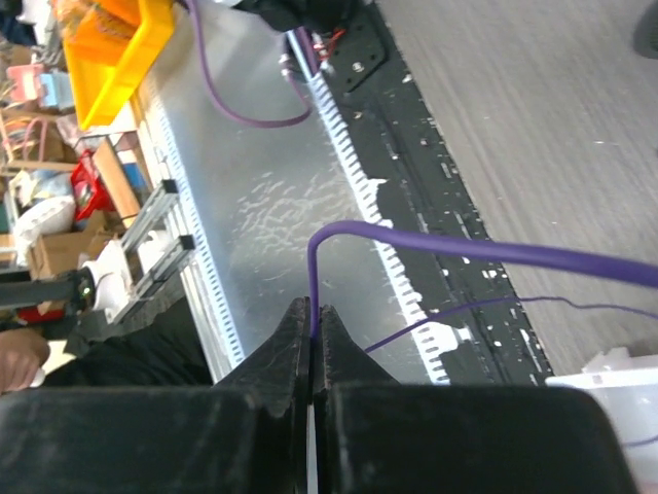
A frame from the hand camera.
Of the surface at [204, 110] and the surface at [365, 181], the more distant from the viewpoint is the surface at [204, 110].
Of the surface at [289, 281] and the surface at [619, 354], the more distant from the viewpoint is the surface at [289, 281].
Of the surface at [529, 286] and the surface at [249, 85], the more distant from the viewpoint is the surface at [249, 85].
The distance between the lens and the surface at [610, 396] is 364 mm.
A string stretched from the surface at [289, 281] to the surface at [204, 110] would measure 342 mm.
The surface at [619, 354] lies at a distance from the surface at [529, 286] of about 89 mm.
